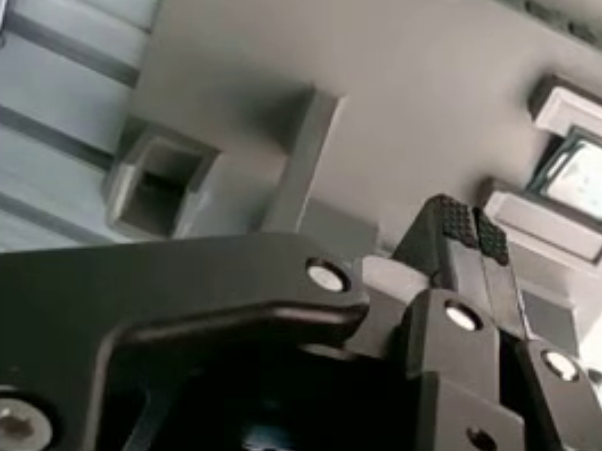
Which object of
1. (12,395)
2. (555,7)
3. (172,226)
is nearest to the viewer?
(12,395)

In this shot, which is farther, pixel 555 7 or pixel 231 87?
pixel 231 87

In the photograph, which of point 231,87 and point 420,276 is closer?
point 420,276

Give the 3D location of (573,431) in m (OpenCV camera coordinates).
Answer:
(0.034, 0.026, 0.109)

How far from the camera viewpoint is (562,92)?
1.092ft

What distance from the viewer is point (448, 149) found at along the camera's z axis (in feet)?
1.183

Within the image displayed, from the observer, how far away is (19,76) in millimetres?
382

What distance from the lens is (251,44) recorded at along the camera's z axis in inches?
13.98

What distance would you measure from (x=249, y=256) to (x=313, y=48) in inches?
9.83

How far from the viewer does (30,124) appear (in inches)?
15.40

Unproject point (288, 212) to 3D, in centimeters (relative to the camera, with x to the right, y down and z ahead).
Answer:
(-0.3, -0.3, 27.4)

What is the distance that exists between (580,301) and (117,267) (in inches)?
12.65

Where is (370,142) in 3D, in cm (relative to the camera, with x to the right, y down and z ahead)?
(2.8, -3.3, 36.5)

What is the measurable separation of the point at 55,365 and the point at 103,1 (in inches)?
11.88

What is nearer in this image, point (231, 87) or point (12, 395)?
point (12, 395)

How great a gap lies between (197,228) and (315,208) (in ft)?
0.176

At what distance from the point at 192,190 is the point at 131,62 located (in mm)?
62

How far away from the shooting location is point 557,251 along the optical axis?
36.2 cm

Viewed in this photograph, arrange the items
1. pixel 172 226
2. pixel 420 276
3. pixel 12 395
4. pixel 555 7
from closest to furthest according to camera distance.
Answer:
pixel 12 395 → pixel 420 276 → pixel 555 7 → pixel 172 226

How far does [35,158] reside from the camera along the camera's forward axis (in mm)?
398

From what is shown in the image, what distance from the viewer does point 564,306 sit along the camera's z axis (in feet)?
1.258

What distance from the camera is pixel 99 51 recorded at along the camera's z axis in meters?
0.372

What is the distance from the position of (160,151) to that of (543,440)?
0.922 ft
